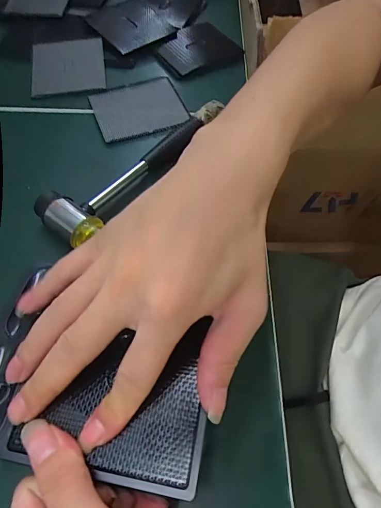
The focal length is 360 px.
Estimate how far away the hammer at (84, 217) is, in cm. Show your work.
Opposite edges: (35, 212), (225, 106)
Physical size across the line of sight ≈ 23.3 cm
Size in the image = √((225 - 35)² + (212 - 106)²) = 218 px
Distance from the camera = focal length · physical size / size in the image = 360 · 23.3 / 218 = 38.5 cm
